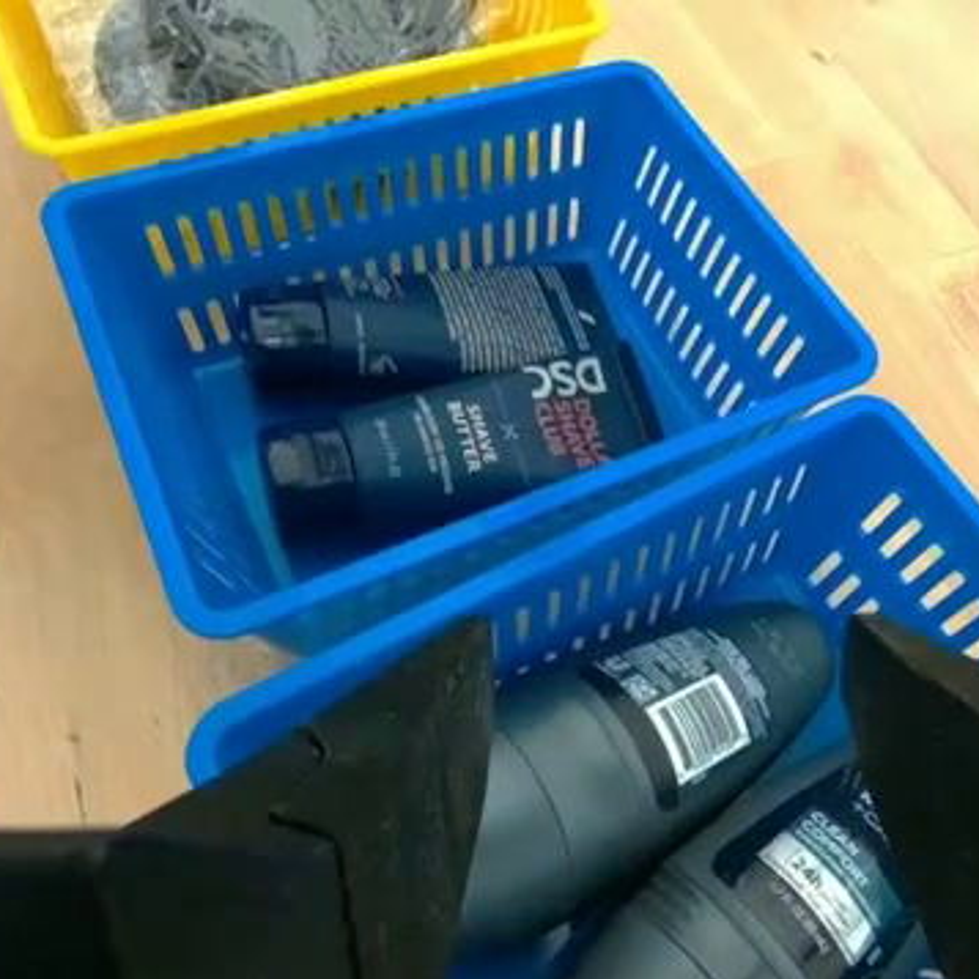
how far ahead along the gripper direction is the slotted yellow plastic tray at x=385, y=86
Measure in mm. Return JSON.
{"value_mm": 147}
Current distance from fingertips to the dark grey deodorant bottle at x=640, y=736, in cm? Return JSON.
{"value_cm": 6.4}
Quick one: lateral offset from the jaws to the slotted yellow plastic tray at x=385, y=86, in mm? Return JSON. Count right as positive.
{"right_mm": -59}
